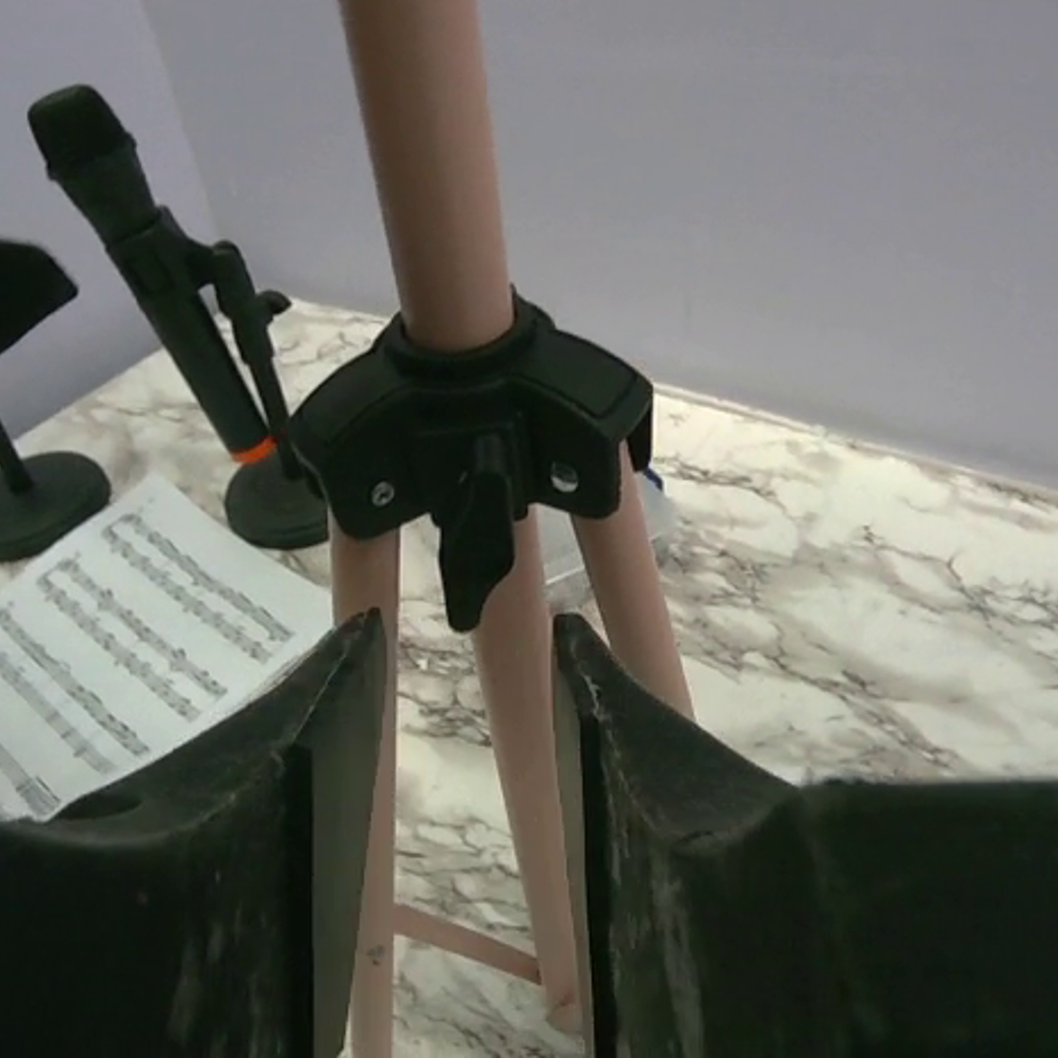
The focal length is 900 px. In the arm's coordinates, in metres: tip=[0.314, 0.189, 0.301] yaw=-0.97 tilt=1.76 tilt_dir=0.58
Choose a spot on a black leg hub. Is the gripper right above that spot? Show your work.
Black leg hub: at (472, 437)
Spot straight below the gripper: (472, 635)
Gap right in the image ~ 0.003 m
Gap up in the image ~ 0.017 m
Image right, in the arm's axes = (cos(yaw), sin(yaw)) = (cos(-0.97), sin(-0.97)) = (0.565, -0.825)
Image up, in the arm's axes = (-sin(yaw), cos(yaw)) = (0.825, 0.565)
Move = gap right * image right + gap up * image up = 0.003 * (0.565, -0.825) + 0.017 * (0.825, 0.565) = (0.016, 0.007) m
New position = tip + move = (0.314, 0.189) + (0.016, 0.007) = (0.330, 0.196) m
Distance to move = sqrt(0.016**2 + 0.007**2) = 0.017 m
Lined up (within 0.02 m)? 0.017 < 0.02, so yes
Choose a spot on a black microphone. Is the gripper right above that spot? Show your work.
Black microphone: at (87, 149)
Spot straight below the gripper: (472, 635)
Gap right in the image ~ -0.215 m
Gap up in the image ~ 0.379 m
Image right, in the arm's axes = (cos(yaw), sin(yaw)) = (cos(-0.97), sin(-0.97)) = (0.565, -0.825)
Image up, in the arm's axes = (-sin(yaw), cos(yaw)) = (0.825, 0.565)
Move = gap right * image right + gap up * image up = -0.215 * (0.565, -0.825) + 0.379 * (0.825, 0.565) = (0.191, 0.392) m
New position = tip + move = (0.314, 0.189) + (0.191, 0.392) = (0.505, 0.581) m
Distance to move = sqrt(0.191**2 + 0.392**2) = 0.436 m
Lined up (within 0.02 m)? 0.436 >= 0.02, so no
